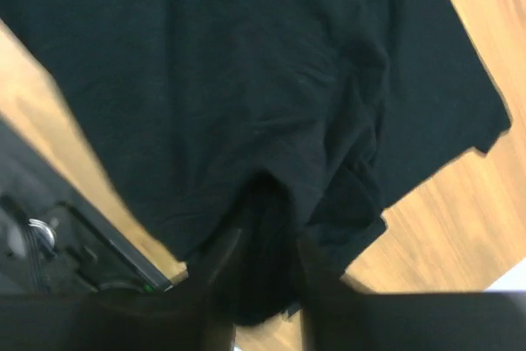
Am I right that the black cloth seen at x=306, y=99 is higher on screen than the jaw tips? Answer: Yep.
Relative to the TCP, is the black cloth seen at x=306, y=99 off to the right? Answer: Yep.
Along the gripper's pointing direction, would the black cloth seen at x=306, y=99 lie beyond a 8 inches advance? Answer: Nope.
